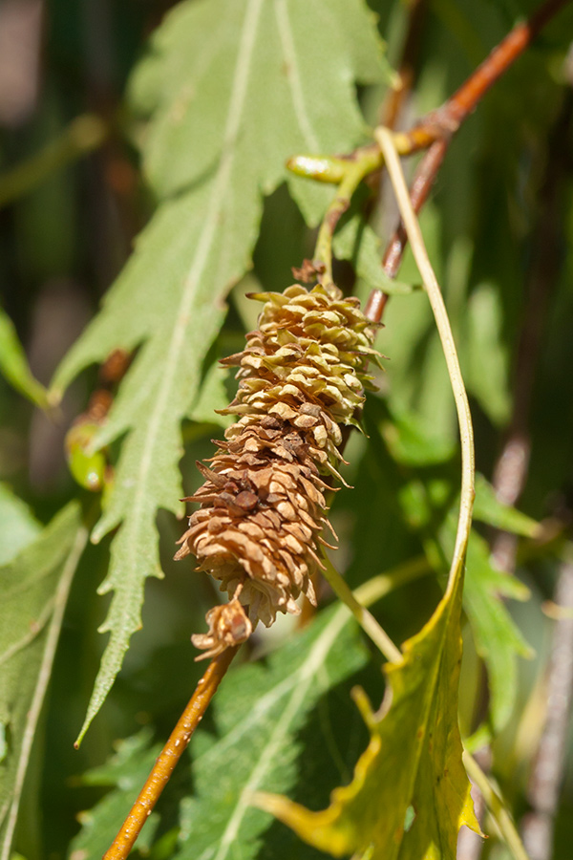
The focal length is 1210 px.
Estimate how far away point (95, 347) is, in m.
0.120
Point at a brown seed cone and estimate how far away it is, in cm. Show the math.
Pixel: (278, 454)
Edges: (218, 652), (324, 288)
Size in the image = √((324 − 218)² + (652 − 288)²) = 379 px
Physical size ≈ 2.6 cm
Distance from the camera = focal length × physical size / size in the image = 1210 × 2.6 / 379 = 8.3 cm
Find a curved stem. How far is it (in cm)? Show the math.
Pixel: (445, 342)
Edges: (388, 132), (449, 587)
Size in the image = √((449 − 388)² + (587 − 132)²) = 459 px
Physical size ≈ 3.4 cm
Distance from the camera = focal length × physical size / size in the image = 1210 × 3.4 / 459 = 9.0 cm
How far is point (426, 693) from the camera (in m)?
0.079
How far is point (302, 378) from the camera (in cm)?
8.5
